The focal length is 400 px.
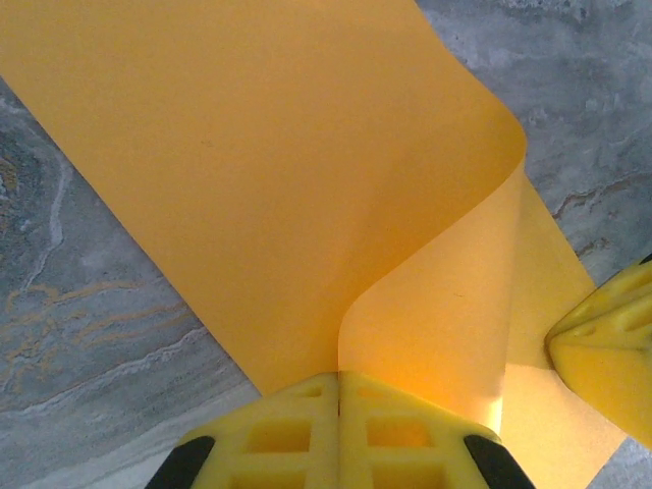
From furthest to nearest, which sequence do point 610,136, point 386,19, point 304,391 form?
point 610,136 → point 386,19 → point 304,391

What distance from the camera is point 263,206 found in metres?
0.095

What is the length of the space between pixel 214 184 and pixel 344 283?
39mm

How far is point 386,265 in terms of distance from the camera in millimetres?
102

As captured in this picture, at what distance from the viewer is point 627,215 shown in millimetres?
132

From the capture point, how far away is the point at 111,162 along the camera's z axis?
0.088 meters

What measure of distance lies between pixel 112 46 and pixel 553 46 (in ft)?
0.417

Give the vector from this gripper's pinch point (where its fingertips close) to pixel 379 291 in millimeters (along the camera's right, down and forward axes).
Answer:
(11, -23, 8)

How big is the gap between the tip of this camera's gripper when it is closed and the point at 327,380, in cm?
1.1

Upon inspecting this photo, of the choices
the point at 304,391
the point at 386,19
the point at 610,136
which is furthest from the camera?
the point at 610,136

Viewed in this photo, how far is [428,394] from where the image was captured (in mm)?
102

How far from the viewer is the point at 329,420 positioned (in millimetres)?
68

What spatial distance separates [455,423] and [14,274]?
93mm

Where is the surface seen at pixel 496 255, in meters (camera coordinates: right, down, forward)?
(0.046, 0.003, 0.111)

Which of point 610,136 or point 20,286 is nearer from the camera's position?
point 20,286

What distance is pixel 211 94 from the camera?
9.2 centimetres

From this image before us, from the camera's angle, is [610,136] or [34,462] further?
[610,136]

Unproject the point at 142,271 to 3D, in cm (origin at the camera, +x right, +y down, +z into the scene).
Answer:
(-4.3, 0.6, 9.1)

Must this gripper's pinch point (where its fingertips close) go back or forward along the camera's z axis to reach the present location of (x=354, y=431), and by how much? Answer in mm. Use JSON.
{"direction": "back", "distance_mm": 28}

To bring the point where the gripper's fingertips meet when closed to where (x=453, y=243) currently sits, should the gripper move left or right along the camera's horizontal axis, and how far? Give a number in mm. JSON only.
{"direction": "right", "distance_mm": 32}

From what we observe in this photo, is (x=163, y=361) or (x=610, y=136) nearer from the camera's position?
(x=163, y=361)

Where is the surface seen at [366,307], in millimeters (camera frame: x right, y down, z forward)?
(9, 15, 100)

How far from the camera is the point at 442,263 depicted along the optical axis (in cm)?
10.6

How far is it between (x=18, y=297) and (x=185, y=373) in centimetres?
3.9

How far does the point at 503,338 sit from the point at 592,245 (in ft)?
0.153

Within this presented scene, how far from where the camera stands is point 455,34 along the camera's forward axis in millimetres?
117

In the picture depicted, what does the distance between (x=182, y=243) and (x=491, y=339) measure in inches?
3.33
